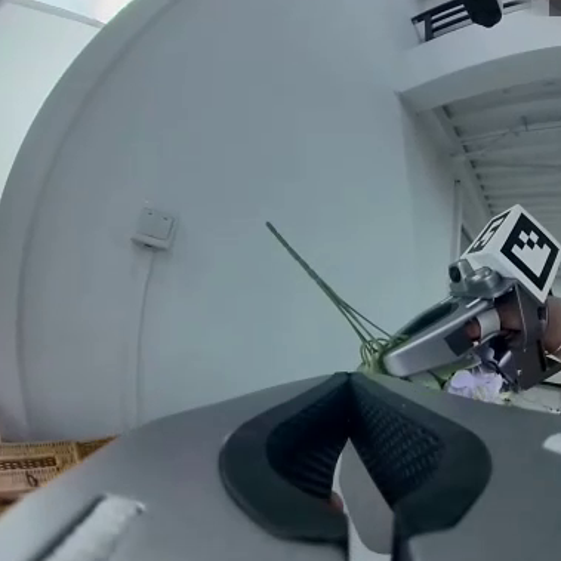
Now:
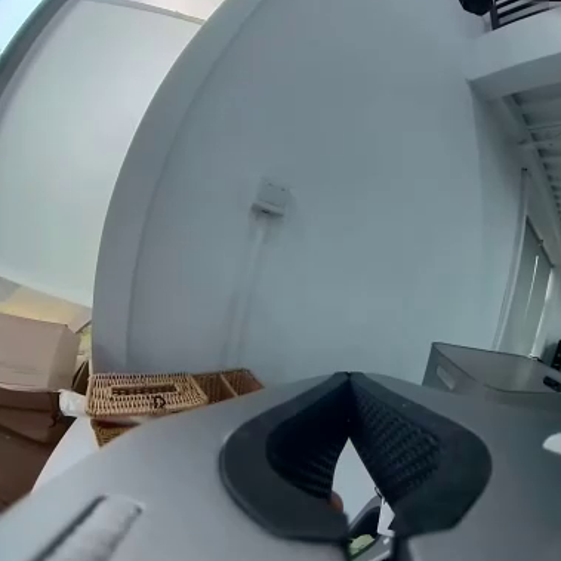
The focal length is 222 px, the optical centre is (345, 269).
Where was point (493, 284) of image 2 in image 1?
[432, 298]
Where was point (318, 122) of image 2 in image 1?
[216, 137]
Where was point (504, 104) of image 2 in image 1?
[434, 116]
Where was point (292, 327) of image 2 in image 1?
[195, 376]
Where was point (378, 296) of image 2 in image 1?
[298, 329]
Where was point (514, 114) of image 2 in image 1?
[445, 127]
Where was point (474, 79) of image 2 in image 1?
[403, 91]
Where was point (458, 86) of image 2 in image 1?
[385, 99]
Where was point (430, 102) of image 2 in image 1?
[352, 115]
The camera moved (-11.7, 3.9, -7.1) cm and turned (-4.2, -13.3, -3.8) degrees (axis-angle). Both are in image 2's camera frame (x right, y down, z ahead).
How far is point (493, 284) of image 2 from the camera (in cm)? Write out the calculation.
Same point in image 1: (432, 298)
Lens distortion: too large to triangulate
Depth by eye ≈ 141.9 cm
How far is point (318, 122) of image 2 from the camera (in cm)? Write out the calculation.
Same point in image 1: (216, 137)
Lens distortion: too large to triangulate
Depth by eye ≈ 59.1 cm
